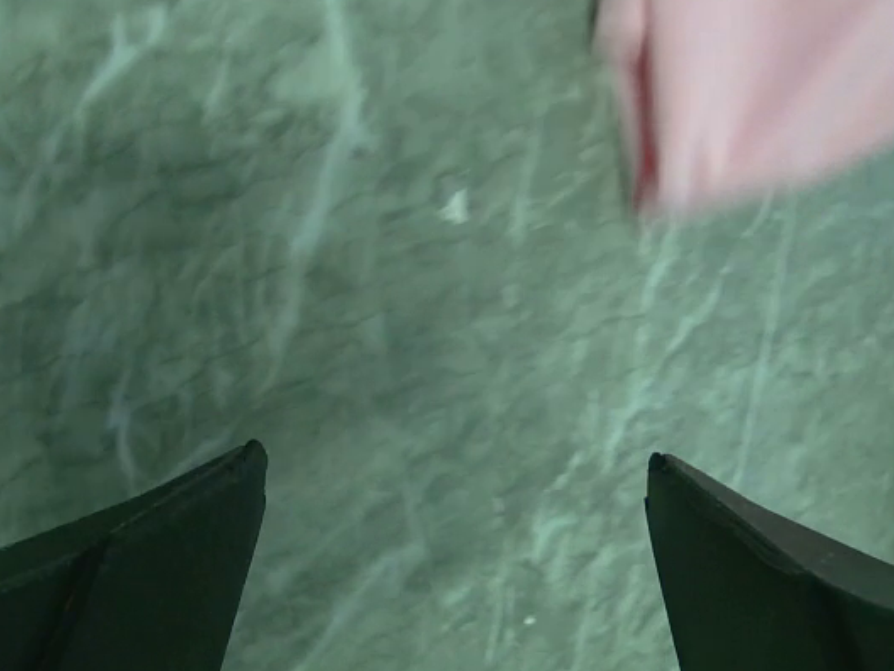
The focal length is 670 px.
depth from camera for the pink cloth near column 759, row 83
Give it in mm. A rough figure will do. Spell it out.
=> Two hundred sixty-three millimetres
Relative to where the hand is now, is the pink cloth left or right?
=> Right
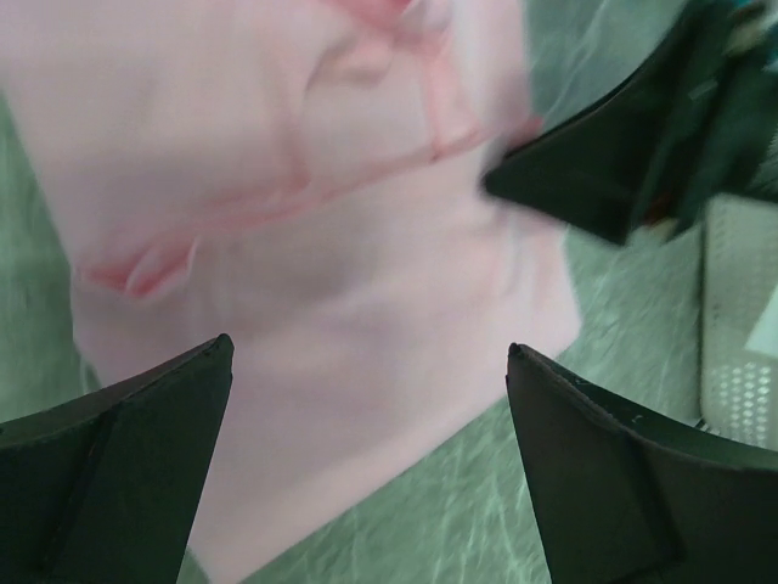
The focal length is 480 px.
depth from camera for the pink cloth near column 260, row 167
Give it in mm. A rough figure will do. Spell it out.
=> Two hundred five millimetres
Relative to where the hand is now, is the pink cloth left or right?
=> Left
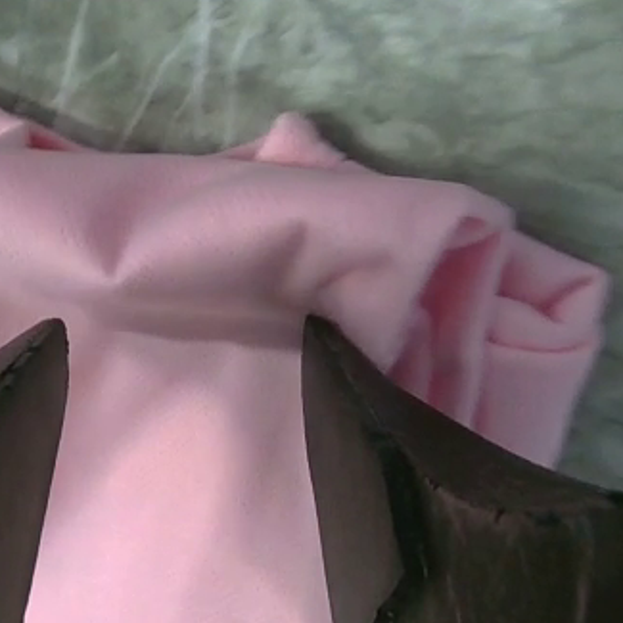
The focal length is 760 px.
depth from camera for the pink cloth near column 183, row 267
Give it in mm. A rough figure will do. Spell it out.
=> One hundred forty-one millimetres
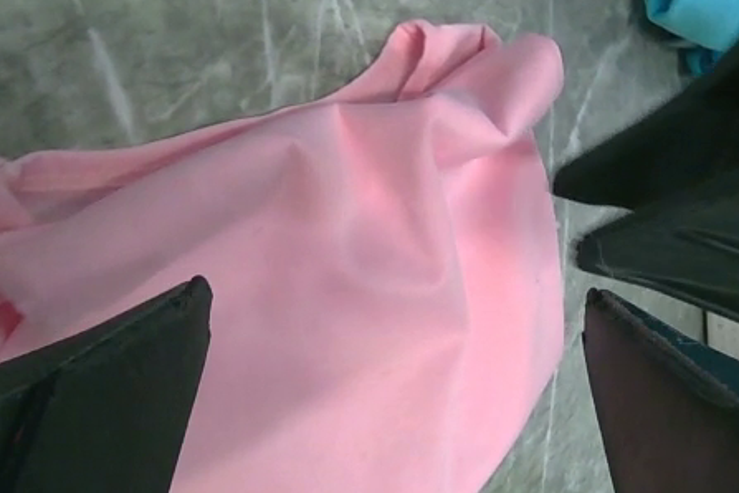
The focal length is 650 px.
depth from camera for the pink cloth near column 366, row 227
Give it in mm. A rough figure will do. Spell it out.
=> Two hundred thirty-five millimetres
